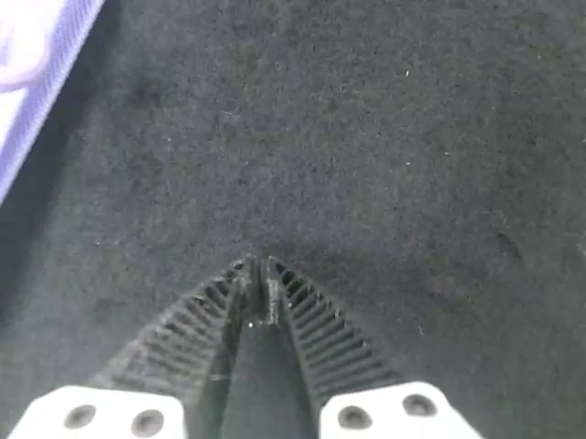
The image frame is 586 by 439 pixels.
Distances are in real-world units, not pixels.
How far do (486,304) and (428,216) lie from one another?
0.128ft

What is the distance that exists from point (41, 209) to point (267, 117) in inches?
3.58

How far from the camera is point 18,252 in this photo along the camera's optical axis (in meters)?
0.152

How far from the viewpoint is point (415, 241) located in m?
0.157

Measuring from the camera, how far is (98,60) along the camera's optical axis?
15.8cm

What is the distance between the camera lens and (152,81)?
15.9 cm

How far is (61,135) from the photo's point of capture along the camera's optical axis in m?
0.156

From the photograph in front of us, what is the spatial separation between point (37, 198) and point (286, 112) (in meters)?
0.098

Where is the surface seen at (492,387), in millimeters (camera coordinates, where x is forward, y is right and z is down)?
(154, 76, 64)

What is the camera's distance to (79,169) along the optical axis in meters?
0.156

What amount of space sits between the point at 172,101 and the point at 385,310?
113 mm

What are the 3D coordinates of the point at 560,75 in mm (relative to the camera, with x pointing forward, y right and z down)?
(165, 109, -56)

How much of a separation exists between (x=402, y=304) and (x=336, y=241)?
34 mm

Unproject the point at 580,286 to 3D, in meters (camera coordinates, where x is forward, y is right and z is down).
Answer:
(0.158, 0.112, 0.027)

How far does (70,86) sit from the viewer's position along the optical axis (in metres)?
0.157

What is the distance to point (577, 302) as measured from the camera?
0.158 meters

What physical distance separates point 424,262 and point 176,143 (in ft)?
0.343

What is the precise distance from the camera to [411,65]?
6.42 inches
